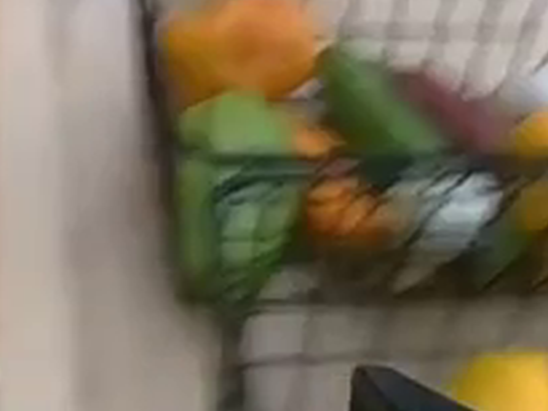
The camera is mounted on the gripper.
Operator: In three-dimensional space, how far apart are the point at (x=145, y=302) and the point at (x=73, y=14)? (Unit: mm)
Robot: It comes to 241 millimeters.
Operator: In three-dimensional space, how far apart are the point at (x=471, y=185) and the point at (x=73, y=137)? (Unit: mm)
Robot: It comes to 211 millimeters.
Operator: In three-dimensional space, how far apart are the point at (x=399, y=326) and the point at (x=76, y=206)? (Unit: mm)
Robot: It comes to 172 millimeters.
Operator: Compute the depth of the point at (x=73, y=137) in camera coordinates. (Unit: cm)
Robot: The depth is 48.3 centimeters.
